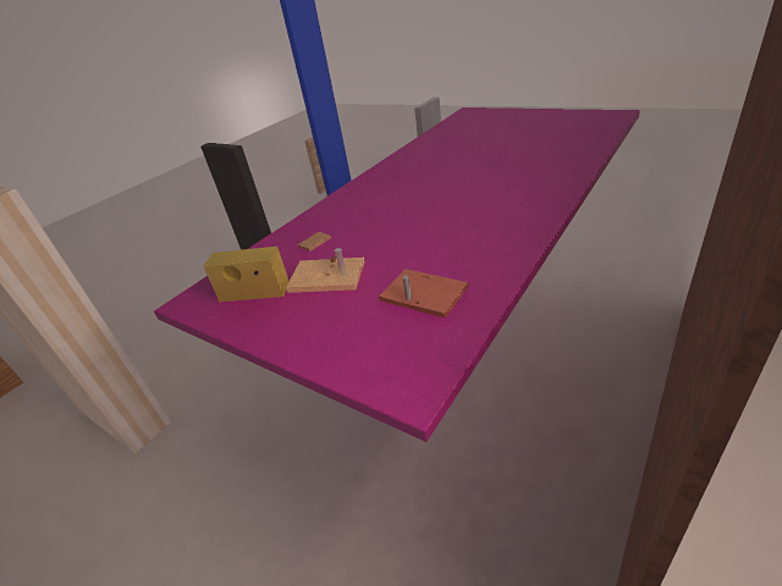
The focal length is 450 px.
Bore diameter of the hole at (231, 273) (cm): 4.4 cm
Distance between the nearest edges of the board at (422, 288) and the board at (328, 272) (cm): 7.8 cm
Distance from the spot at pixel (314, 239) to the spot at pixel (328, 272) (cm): 20.0 cm
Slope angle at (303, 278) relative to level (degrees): 0°
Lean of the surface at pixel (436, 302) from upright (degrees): 90°
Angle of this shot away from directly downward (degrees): 55°
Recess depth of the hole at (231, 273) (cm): 1.4 cm
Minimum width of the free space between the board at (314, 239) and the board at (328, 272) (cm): 7.0 cm
